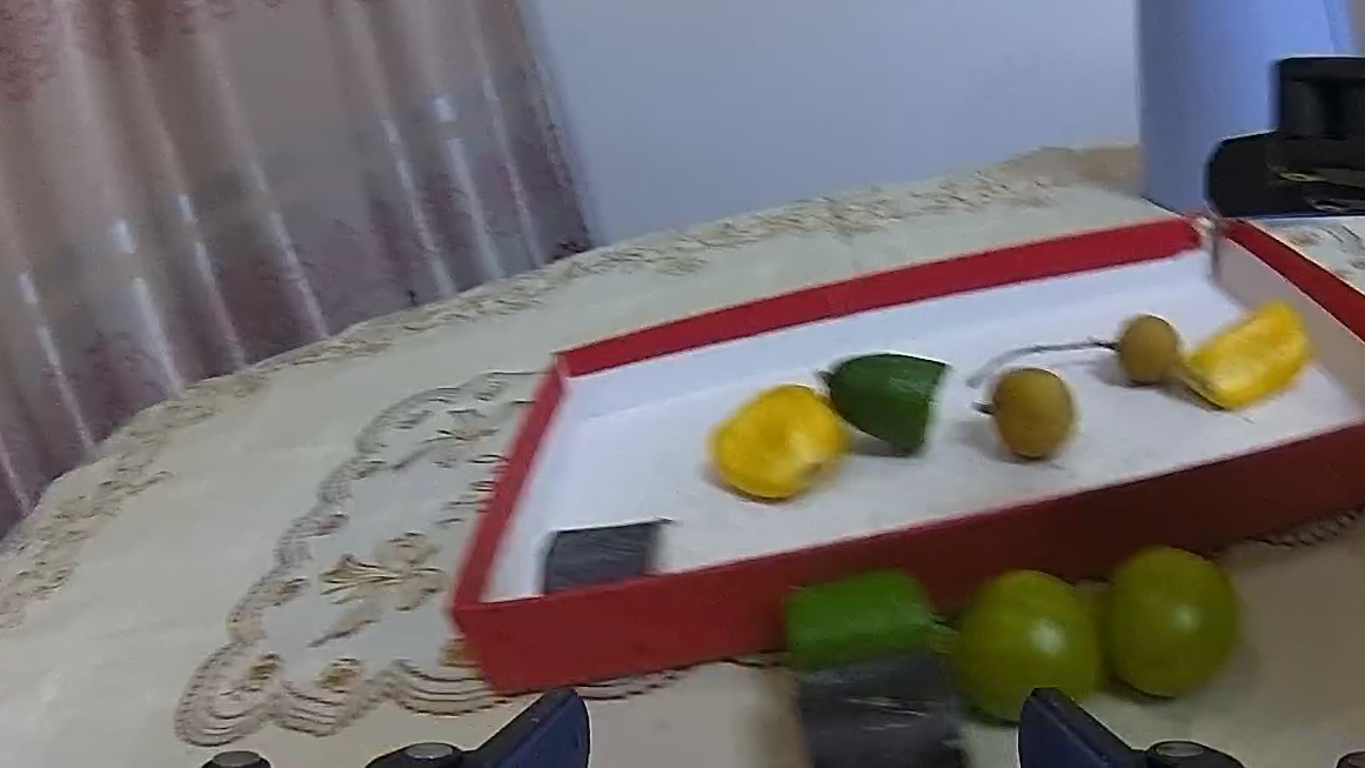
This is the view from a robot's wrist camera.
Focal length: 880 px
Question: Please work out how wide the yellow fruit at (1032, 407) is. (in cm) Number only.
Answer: 2.7

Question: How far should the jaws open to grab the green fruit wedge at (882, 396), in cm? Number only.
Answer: 3.8

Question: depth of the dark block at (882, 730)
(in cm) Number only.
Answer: 17.0

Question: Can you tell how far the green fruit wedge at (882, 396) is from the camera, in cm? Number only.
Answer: 29.4

